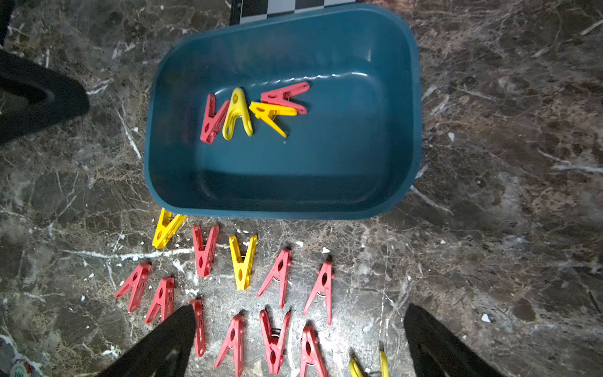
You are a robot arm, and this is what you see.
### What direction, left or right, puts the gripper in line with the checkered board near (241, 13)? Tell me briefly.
The checkered board lies to the gripper's left.

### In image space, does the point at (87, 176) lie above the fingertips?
Yes.

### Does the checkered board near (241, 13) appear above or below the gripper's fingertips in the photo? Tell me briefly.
The checkered board near (241, 13) appears above the gripper's fingertips in the photo.

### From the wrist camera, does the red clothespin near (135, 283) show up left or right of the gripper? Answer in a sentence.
From the hand's current position, the red clothespin near (135, 283) is to the left.

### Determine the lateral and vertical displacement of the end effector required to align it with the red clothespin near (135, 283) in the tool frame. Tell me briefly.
The gripper should go 7.9 inches left and 4.7 inches down.

